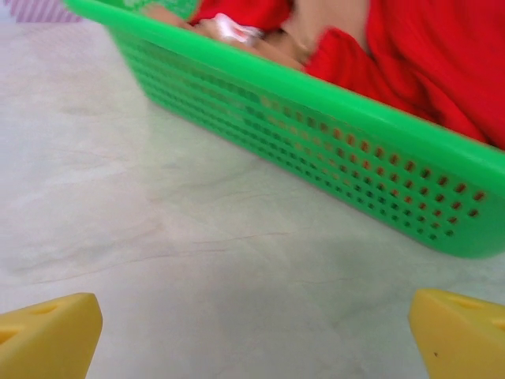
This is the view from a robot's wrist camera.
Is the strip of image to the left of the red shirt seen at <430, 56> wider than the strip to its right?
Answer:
yes
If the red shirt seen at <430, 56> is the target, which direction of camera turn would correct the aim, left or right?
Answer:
right
